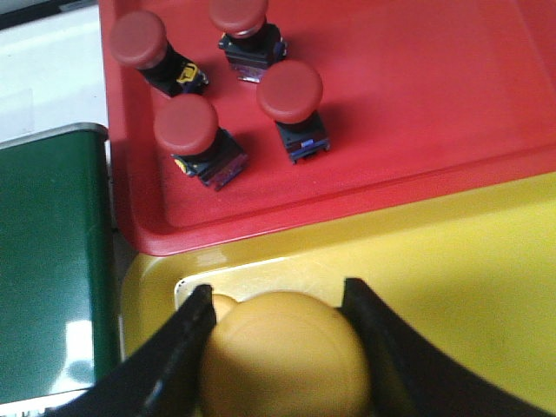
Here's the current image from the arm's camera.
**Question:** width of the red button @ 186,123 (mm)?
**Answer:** 38

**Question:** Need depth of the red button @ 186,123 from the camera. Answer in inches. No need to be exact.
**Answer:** 10

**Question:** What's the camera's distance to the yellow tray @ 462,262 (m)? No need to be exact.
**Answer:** 0.28

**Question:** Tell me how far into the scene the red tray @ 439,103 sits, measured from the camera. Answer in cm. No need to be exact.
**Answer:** 31

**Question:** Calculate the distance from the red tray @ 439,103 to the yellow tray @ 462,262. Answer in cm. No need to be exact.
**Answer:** 11

